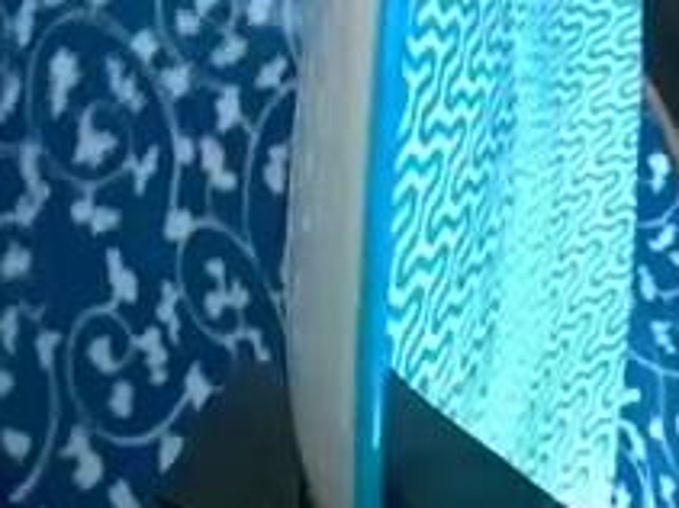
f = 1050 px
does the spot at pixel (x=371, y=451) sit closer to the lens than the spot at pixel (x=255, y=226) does Yes
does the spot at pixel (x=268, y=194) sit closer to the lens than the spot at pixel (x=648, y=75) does Yes
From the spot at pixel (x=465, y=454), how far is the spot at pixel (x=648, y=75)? 304 millimeters
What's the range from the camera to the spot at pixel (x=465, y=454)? 84 millimeters
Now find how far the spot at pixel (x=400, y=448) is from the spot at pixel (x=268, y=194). 116 millimeters
